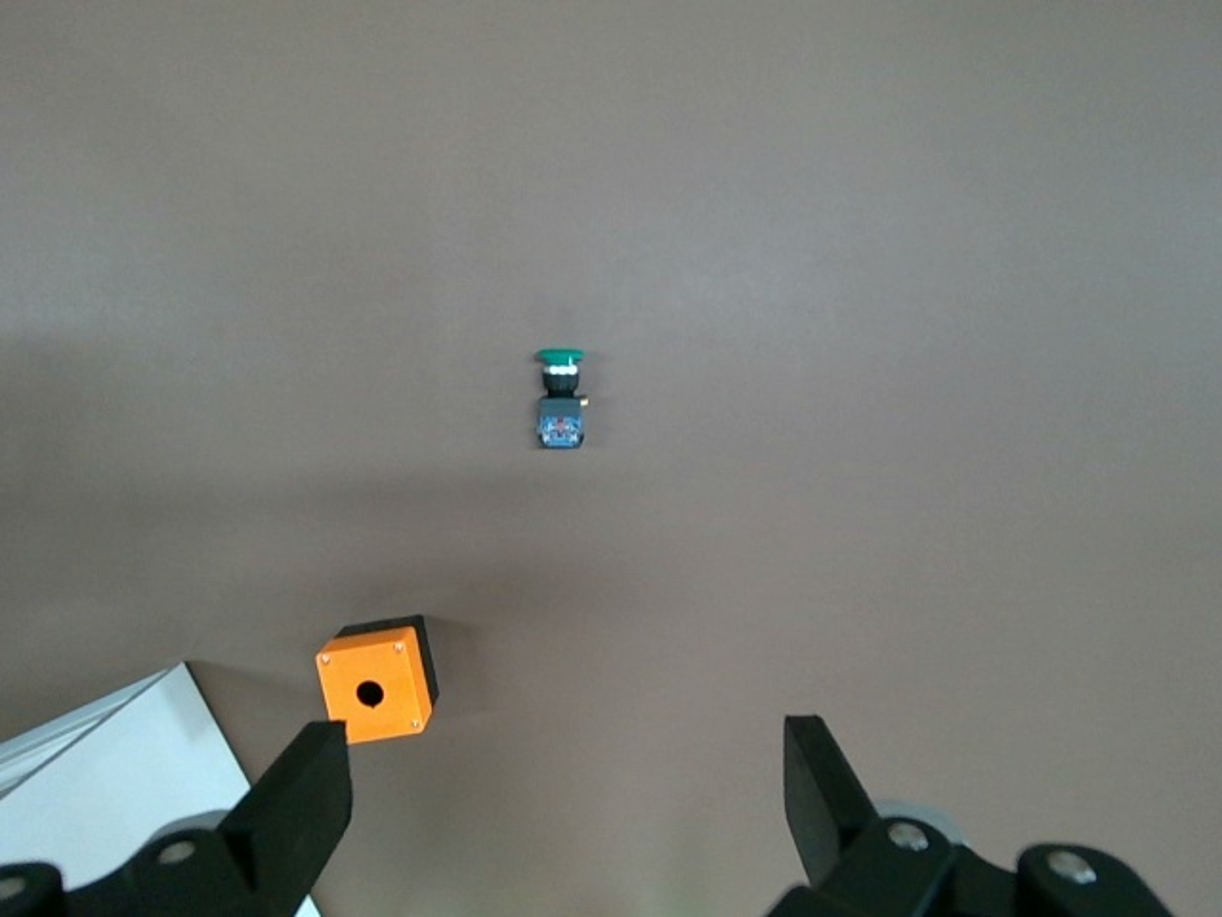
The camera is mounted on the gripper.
The orange cube at [377, 677] would end up on which side, right or left, if the picture were turned through 180°? -> right
Because of the orange cube at [377, 677], which side of the frame is the safe lane, left or right? -> right
